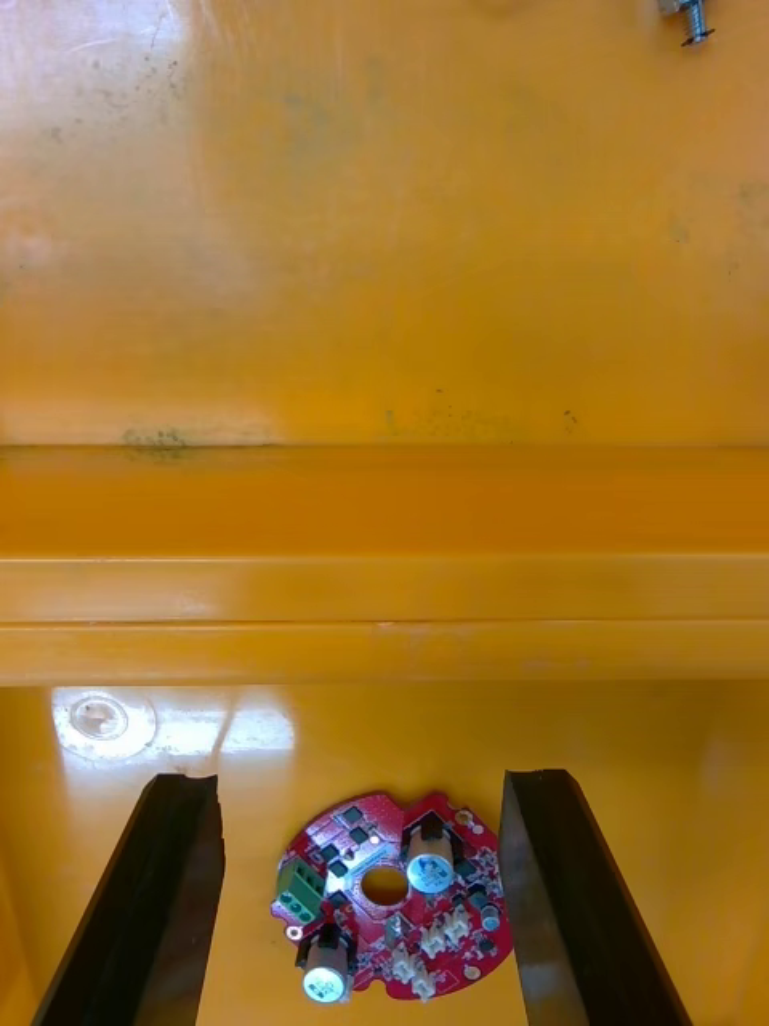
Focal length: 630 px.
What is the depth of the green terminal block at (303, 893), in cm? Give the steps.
Real size ≈ 1.9 cm
Endpoints: (280, 870), (320, 910)
Size in the image = √((320 − 280)² + (910 − 870)²) = 57 px
Depth = focal length × real size / size in the image = 630 × 1.9 / 57 = 21.0 cm
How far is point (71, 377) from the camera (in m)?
0.17
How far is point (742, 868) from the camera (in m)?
0.24
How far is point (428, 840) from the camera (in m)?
0.21
